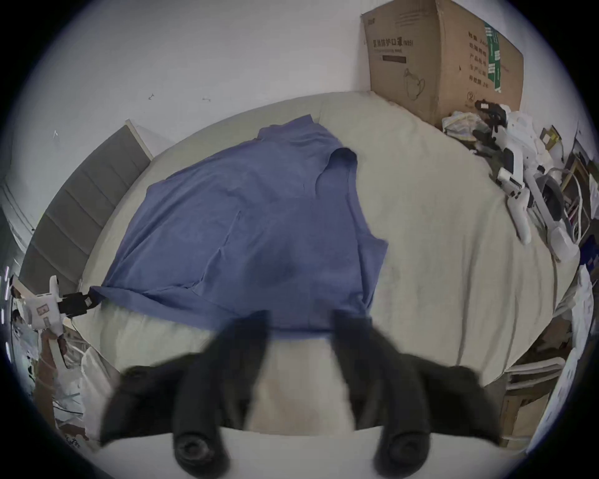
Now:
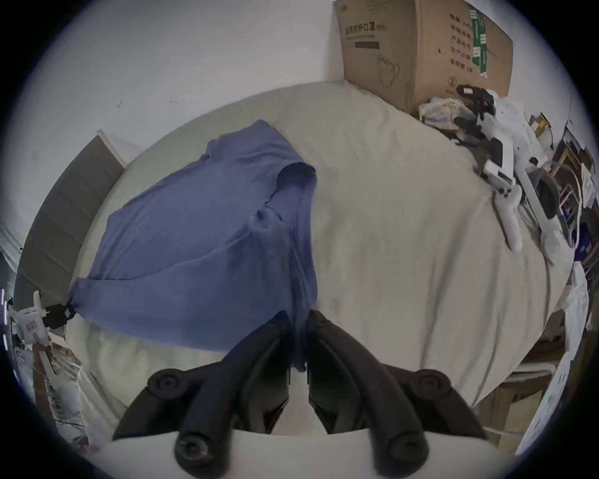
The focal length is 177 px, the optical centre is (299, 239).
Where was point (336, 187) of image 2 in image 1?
[378, 179]
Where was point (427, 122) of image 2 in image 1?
[450, 134]
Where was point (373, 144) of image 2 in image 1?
[405, 148]
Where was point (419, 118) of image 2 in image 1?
[442, 129]
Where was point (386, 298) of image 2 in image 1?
[426, 266]
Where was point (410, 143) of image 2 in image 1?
[436, 150]
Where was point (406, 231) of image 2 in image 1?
[437, 217]
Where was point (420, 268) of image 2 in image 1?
[450, 245]
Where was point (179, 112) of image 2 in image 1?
[211, 107]
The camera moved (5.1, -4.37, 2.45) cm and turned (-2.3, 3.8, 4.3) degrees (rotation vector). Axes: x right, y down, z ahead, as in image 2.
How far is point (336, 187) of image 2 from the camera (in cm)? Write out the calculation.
In image 1: (378, 179)
Lens distortion: too large to triangulate
Depth ≈ 23.6 cm
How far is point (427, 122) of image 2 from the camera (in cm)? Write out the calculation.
In image 1: (450, 134)
Lens distortion: too large to triangulate
Depth ≈ 30.9 cm
